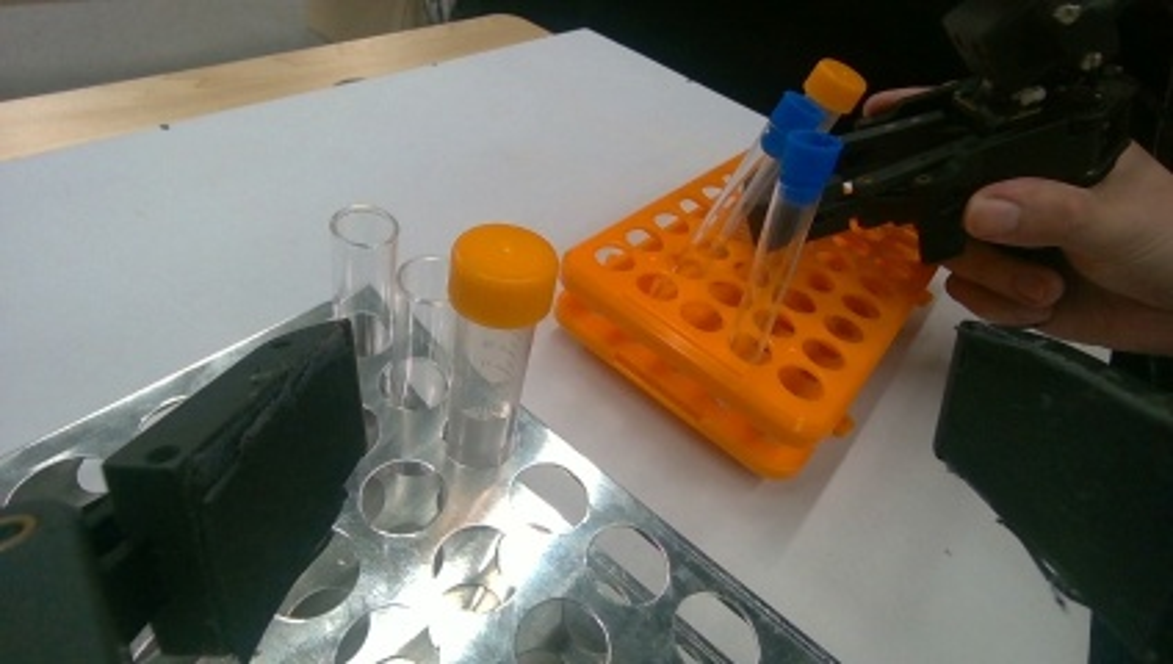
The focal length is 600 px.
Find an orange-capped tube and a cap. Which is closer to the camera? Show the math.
Orange-capped tube: pixel (502, 278), depth: about 11.0 cm
Cap: pixel (811, 145), depth: about 18.3 cm
Depths: 11.0 < 18.3
Closer: orange-capped tube
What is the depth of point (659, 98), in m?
0.505
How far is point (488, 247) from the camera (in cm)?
11.5
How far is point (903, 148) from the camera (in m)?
0.270
